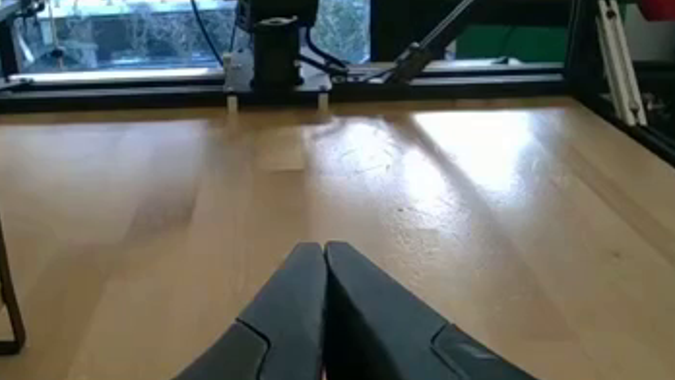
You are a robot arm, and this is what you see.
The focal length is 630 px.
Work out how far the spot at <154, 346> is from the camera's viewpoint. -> 356 millimetres.
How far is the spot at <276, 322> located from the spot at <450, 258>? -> 384 millimetres.
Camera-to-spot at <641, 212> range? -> 517 millimetres.
